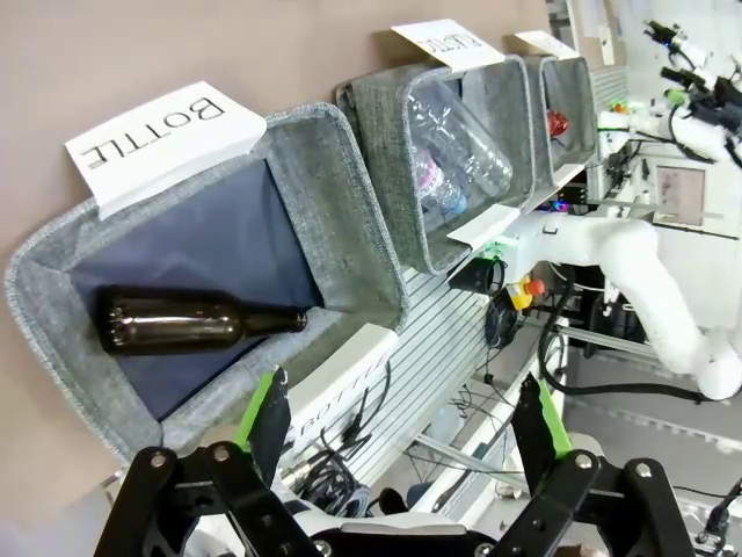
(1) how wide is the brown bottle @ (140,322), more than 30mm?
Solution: Yes
